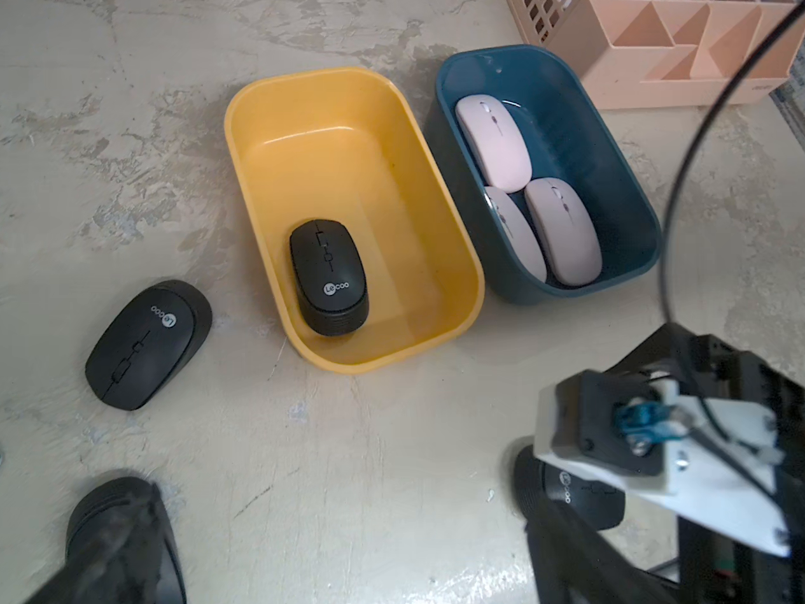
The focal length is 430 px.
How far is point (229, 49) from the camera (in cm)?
44.6
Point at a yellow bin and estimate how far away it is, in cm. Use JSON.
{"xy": [330, 152], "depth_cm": 42.0}
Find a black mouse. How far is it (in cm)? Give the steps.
Pixel: (156, 335)
Edge pixels: (117, 316), (178, 371)
Span in pixels = √((178 − 117)² + (371 − 316)²) = 82 px
Real span ≈ 5.8 cm
Depth = focal length × real span / span in pixels = 430 × 5.8 / 82 = 30.4 cm
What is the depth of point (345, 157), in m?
0.422
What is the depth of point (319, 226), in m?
0.370
